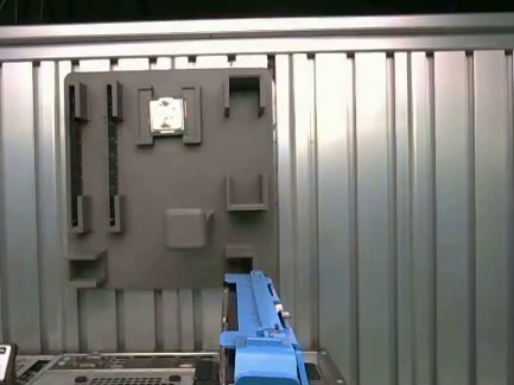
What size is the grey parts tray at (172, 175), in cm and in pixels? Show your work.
Physical size ≈ 21.3 cm
Edges: (170, 71), (173, 286)
Apparent size = √((173 - 170)² + (286 - 71)²) = 215 px
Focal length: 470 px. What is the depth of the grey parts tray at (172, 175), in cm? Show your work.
Depth = focal length · physical size / apparent size = 470 · 21.3 / 215 = 46.6 cm
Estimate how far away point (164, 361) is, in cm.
44.1
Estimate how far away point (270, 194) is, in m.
0.47
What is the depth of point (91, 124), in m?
0.46
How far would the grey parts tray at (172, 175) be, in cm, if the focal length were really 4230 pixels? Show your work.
Depth = focal length · physical size / apparent size = 4230 · 21.3 / 215 = 419.1 cm
